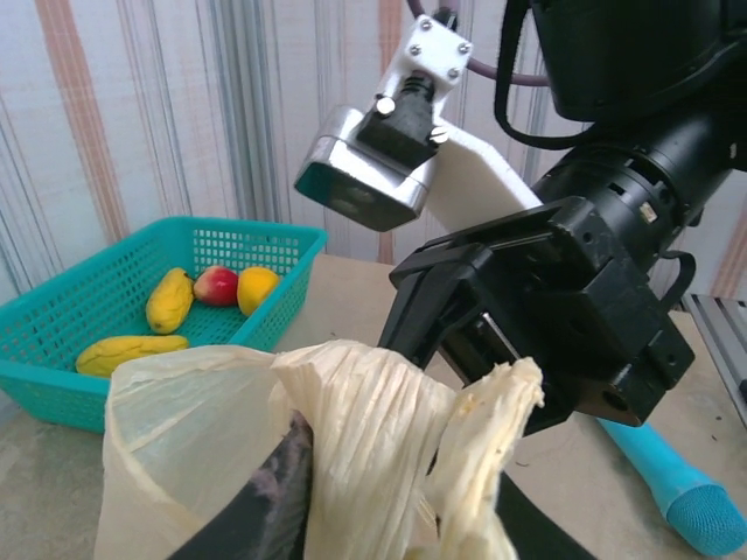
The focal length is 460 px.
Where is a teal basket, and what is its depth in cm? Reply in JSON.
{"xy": [89, 303], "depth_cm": 53.6}
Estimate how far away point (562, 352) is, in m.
0.150
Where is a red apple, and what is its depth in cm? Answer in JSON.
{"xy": [216, 285], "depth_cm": 62.1}
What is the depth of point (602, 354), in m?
0.134
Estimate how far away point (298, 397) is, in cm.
10.4
